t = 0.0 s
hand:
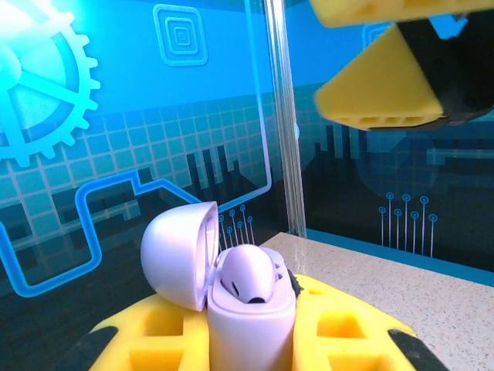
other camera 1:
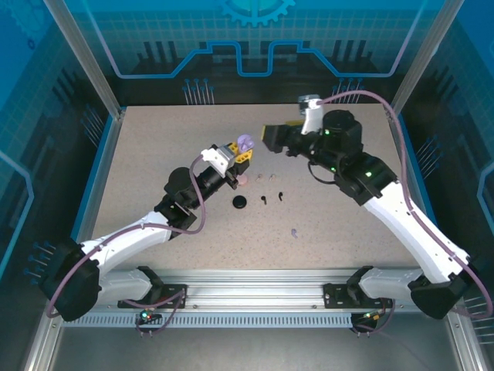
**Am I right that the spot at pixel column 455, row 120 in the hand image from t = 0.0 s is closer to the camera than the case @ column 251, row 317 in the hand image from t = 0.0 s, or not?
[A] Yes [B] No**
[B]

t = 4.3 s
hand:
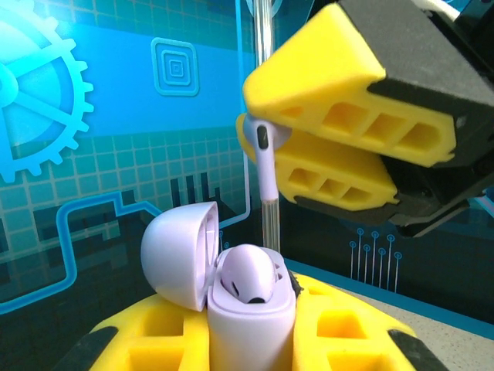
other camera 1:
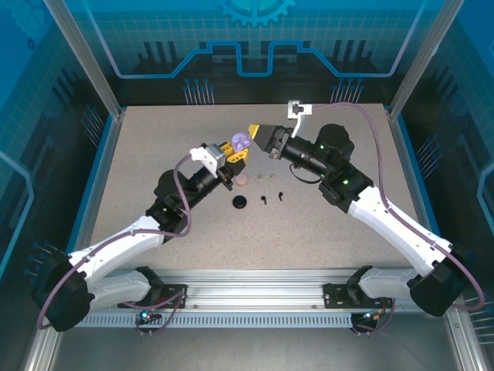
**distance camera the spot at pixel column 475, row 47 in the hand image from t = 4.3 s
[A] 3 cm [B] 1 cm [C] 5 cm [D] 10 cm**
[D]

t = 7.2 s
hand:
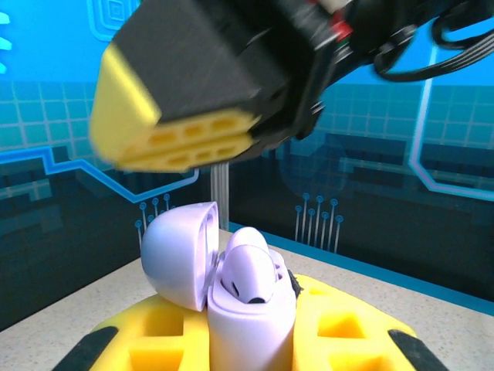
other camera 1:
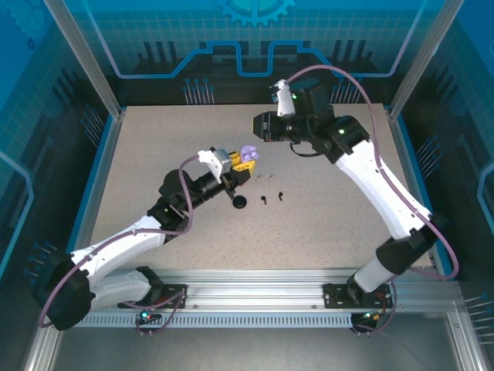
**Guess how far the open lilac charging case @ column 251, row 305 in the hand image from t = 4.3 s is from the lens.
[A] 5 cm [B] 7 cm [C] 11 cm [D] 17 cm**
[B]

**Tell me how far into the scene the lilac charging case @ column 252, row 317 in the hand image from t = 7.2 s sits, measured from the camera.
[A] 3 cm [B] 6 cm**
[B]

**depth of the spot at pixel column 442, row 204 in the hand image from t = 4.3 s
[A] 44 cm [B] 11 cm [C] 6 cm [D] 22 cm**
[B]

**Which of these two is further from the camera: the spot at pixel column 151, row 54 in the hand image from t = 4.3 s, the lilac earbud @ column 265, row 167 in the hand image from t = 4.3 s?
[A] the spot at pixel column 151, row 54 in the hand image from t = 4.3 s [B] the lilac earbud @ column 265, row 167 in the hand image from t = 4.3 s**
[A]

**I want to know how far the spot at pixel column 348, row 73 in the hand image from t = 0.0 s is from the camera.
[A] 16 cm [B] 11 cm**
[A]

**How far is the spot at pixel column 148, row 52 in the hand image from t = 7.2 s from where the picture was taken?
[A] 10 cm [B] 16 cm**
[A]

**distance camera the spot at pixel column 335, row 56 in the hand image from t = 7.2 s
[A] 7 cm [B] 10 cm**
[B]

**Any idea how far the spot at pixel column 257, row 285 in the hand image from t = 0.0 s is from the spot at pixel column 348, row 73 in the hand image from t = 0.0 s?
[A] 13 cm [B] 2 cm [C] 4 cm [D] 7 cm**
[A]

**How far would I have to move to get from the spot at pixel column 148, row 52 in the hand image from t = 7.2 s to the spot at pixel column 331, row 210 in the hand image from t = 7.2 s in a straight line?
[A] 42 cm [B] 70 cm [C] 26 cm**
[B]

